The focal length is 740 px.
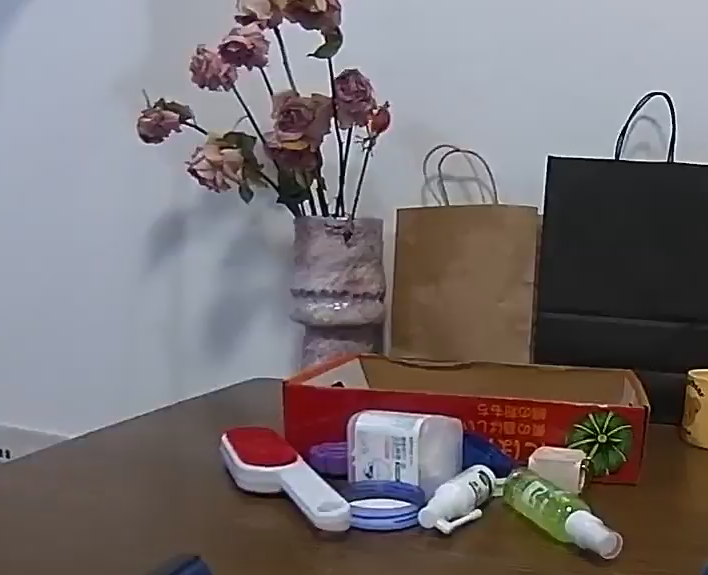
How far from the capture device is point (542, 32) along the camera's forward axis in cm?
100.7

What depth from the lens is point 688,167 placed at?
839 millimetres

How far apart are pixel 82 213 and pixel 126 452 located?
745 mm

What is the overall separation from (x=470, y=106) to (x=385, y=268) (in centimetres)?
26.6

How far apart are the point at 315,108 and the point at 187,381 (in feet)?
1.799

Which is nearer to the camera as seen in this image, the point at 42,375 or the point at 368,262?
the point at 368,262

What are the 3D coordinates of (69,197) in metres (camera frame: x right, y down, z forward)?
(-0.536, -0.179, 1.325)

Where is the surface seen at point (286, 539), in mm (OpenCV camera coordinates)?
(-48, 168, 482)

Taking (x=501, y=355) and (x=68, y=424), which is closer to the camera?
(x=501, y=355)

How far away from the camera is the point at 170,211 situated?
1.239 m

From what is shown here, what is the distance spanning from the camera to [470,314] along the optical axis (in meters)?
0.976

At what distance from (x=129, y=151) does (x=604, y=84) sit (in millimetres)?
799

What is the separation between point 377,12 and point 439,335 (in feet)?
1.669

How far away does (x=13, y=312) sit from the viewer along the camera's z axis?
138.9 centimetres

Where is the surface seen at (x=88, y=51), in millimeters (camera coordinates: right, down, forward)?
(-511, -455, 1308)

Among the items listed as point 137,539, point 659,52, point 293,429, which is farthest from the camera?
point 659,52

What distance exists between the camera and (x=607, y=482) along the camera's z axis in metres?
0.602

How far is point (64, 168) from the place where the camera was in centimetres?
133.0

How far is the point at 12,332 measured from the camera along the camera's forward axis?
4.575ft

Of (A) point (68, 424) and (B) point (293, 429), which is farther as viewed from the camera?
(A) point (68, 424)

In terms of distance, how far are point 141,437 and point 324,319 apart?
0.329 metres

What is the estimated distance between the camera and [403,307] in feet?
3.412

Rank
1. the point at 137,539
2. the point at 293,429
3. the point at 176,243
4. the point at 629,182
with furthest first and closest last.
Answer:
the point at 176,243 → the point at 629,182 → the point at 293,429 → the point at 137,539
